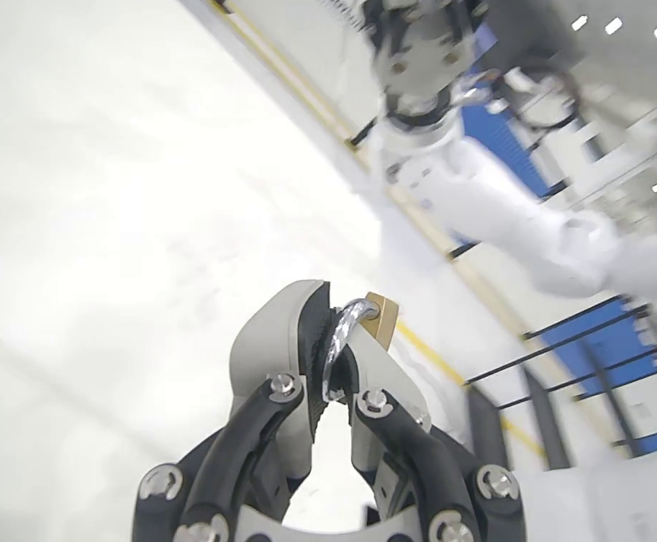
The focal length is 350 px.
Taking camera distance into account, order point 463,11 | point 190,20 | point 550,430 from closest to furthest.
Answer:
point 463,11 < point 190,20 < point 550,430

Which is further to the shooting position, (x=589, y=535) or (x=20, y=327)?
(x=589, y=535)

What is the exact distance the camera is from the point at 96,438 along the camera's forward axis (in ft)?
0.652

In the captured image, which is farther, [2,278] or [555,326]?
[555,326]

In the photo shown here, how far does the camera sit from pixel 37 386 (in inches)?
7.57

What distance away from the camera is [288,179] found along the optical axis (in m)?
0.561

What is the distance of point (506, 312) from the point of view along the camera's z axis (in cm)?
403.1

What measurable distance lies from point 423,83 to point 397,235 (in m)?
2.556

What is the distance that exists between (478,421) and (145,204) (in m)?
2.231

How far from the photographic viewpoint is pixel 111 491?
18.8 centimetres

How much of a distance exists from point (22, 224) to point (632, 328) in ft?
16.172

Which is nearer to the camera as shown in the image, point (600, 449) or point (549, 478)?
point (549, 478)

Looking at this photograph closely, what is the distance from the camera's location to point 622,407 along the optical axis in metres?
1.651

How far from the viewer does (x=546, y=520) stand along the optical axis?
34.3 cm

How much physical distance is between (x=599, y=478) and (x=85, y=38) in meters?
0.774

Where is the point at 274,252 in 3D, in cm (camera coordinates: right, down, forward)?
(-6.7, -2.3, 43.3)

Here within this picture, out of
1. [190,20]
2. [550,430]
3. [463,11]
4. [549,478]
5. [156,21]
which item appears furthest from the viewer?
[550,430]

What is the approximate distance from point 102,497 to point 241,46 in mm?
2902

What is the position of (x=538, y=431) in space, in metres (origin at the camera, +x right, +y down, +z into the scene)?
(1.114, 0.841, 1.670)

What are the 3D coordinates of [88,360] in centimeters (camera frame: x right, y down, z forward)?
(-15.9, 5.9, 22.0)

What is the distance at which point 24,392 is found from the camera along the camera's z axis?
18.6 cm

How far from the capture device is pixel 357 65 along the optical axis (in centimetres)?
273.6

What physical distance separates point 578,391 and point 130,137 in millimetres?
5859
